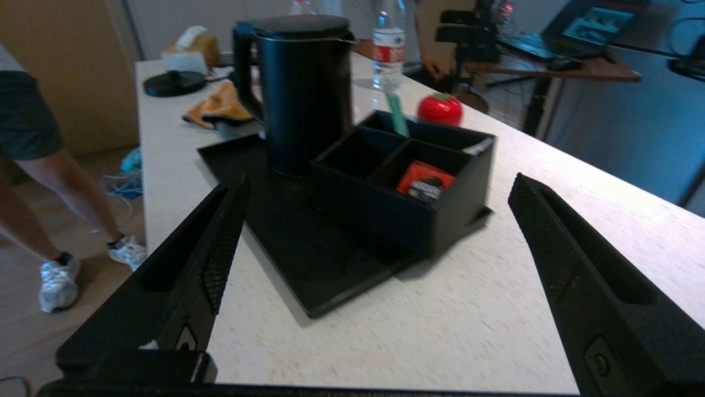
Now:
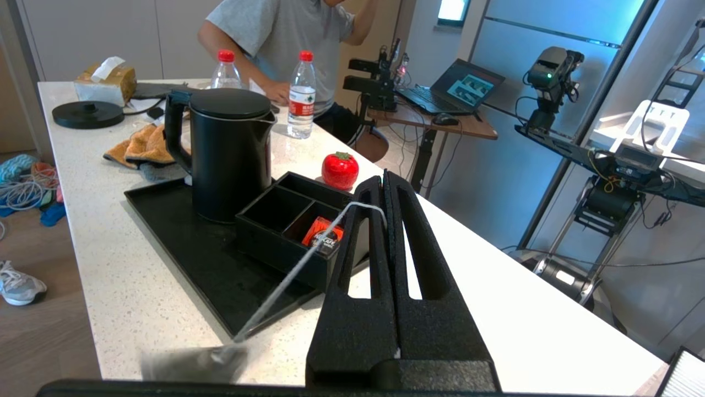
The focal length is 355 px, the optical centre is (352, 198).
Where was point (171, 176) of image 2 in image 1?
[245, 132]
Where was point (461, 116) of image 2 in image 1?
[586, 59]
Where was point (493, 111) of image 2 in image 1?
[630, 51]
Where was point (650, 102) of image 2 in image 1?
out of view
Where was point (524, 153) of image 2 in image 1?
[677, 101]
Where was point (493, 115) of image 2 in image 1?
[630, 56]
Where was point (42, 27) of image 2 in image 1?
[150, 24]
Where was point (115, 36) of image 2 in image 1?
[209, 25]
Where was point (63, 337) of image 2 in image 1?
hidden
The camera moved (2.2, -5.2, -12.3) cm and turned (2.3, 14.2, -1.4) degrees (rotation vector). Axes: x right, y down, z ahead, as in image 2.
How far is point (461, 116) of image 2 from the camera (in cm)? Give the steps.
Match in image 1: (586, 59)
Lens distortion: small
Corrected for the turn = (586, 59) rotated by (-2.3, -14.2, 1.4) degrees = (476, 94)
Shift in y = 94 - 116 = -22 px
Pixels from centre = 94 - 198 = -104 px
Depth = (focal length · move down - pixels from centre · move ahead) / shift = (355 · (-5.2) - (-104) · (-12.3)) / (-22) = (-1846 - 1279.2) / (-22) = -3125.2 / (-22) = 142.1 cm
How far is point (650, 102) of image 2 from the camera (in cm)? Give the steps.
Match in image 1: out of view, so can't triangulate
Depth by eye ≈ 111.3 cm
